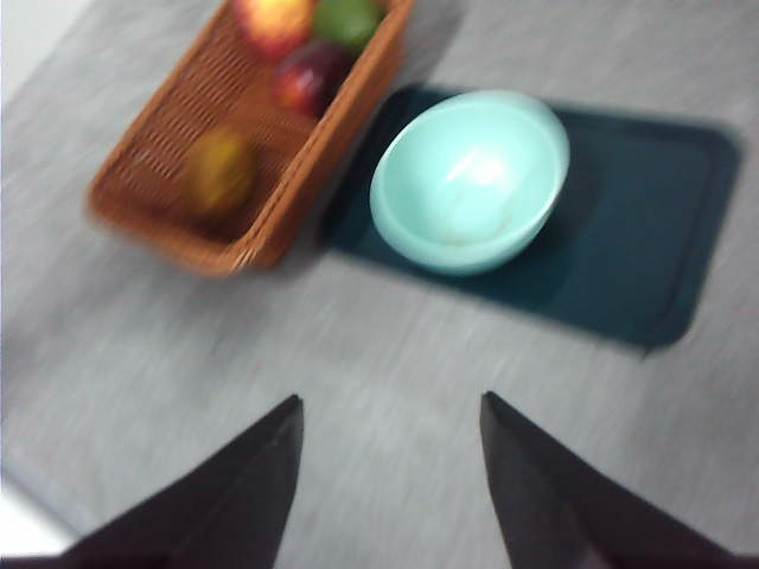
In gripper coordinates, the offset from the fingertips to the red-yellow apple @ (275, 18) is 9.6 cm left, 11.7 cm up and 40.4 cm forward.
Ignoring sideways offset, the plate @ (640, 225) is ahead of the fingertips along the gripper's axis by 23.2 cm.
Relative to the jaws, the side-to-side position of the wicker basket @ (179, 179) is 19.2 cm left.
Viewed through the wrist-mounted camera, the green fruit @ (346, 18) is displaced vertically from the gripper's boresight by 11.4 cm up.
In the gripper's forward direction, the gap from the tips to the dark red fruit @ (307, 77) measures 34.7 cm.
The planar move that aligns the end effector with the mint-green bowl @ (470, 180) is 5.9 cm right and 0.0 cm up.
In the gripper's frame, the dark red fruit @ (307, 77) sits relative to its pointing line, up or down, at 7.0 cm up.
Projected onto the approach axis, the distance from the fingertips to the mint-green bowl @ (470, 180) comes to 28.8 cm.
